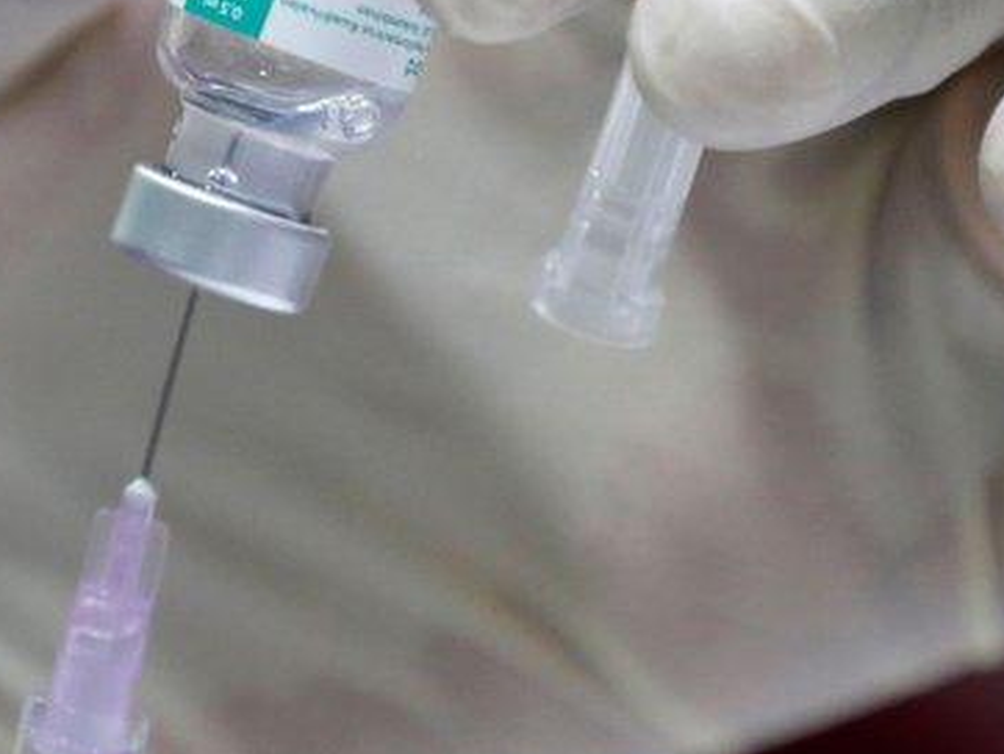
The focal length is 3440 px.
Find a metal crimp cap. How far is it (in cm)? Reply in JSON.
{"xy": [220, 242], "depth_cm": 19.1}
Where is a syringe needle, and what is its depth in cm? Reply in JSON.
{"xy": [167, 381], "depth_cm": 24.4}
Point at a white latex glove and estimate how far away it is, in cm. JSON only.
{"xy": [384, 450], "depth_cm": 24.7}
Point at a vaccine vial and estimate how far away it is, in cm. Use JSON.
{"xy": [298, 4], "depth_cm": 18.2}
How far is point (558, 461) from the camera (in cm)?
24.1
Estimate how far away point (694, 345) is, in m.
0.233
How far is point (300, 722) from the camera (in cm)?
25.2
